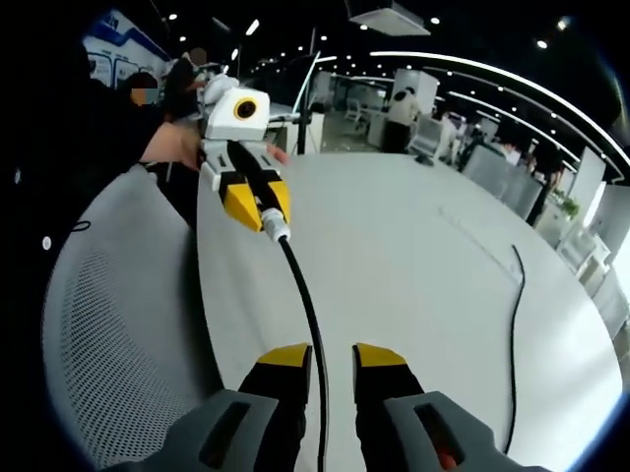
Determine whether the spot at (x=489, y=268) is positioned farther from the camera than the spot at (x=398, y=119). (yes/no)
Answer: no
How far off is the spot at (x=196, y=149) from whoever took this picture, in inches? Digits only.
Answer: 9.2
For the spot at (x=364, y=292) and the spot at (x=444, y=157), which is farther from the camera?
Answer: spot at (x=444, y=157)
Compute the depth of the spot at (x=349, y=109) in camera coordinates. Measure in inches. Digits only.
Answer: 163.2
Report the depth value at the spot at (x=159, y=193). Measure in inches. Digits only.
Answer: 11.6
